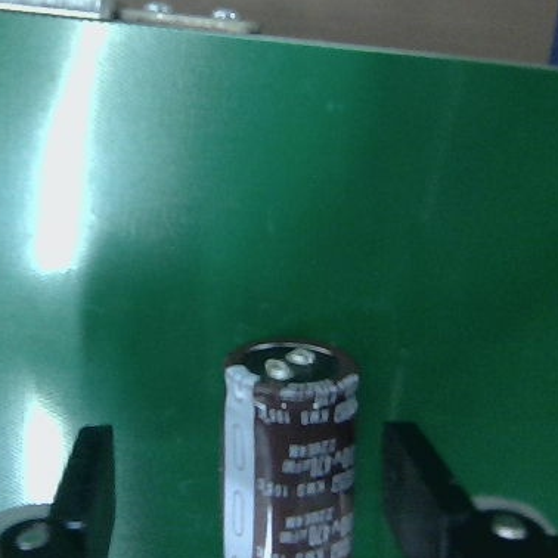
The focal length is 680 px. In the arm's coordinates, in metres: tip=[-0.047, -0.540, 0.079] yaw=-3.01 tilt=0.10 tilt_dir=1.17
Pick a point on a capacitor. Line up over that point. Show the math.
Capacitor: at (288, 450)
Where the gripper would land: (245, 458)
Gap right in the picture ≈ 0.009 m
Gap up in the picture ≈ 0.006 m
Picture right, in the arm's axes = (cos(yaw), sin(yaw)) = (cos(-3.01), sin(-3.01)) = (-0.991, -0.131)
Picture up, in the arm's axes = (-sin(yaw), cos(yaw)) = (0.131, -0.991)
Move = gap right * picture right + gap up * picture up = 0.009 * (-0.991, -0.131) + 0.006 * (0.131, -0.991) = (-0.008, -0.007) m
New position = tip + move = (-0.047, -0.540) + (-0.008, -0.007) = (-0.055, -0.547) m
Length of the move = sqrt((-0.008)^2 + (-0.007)^2) = 0.011 m
Lined up before the move (within 0.02 m)? 0.011 < 0.02, so yes
